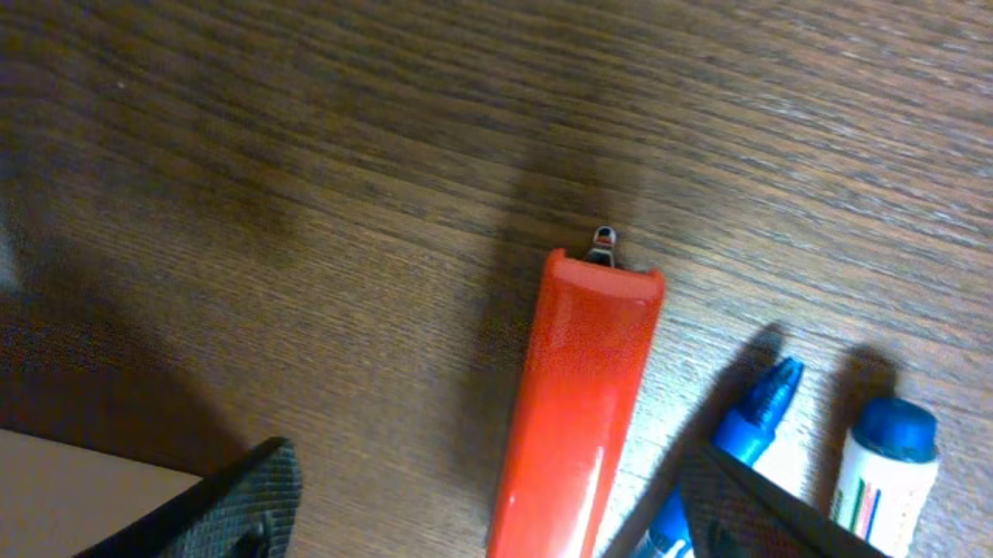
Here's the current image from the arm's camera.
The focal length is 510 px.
### Is the blue cap at (894, 428) less than 4 cm from where the fingers end?
A. No
B. Yes
A. No

